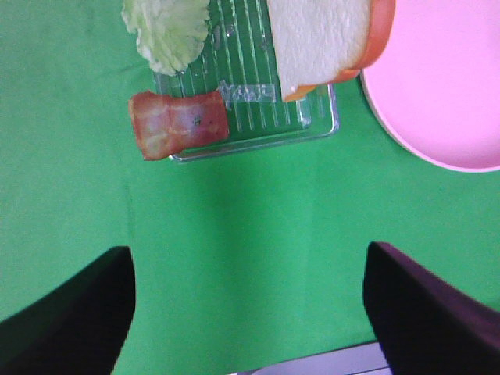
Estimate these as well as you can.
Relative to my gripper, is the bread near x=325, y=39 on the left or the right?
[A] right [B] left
[A]
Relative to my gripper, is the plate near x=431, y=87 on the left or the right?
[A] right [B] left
[A]
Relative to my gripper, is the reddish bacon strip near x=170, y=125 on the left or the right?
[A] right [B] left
[B]
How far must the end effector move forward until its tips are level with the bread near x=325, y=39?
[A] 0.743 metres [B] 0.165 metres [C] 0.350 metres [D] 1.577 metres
[B]
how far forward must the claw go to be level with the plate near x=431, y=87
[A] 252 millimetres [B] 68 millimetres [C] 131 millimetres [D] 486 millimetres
[A]
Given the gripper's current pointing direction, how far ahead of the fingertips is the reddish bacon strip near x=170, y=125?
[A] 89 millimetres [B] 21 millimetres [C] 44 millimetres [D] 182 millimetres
[D]
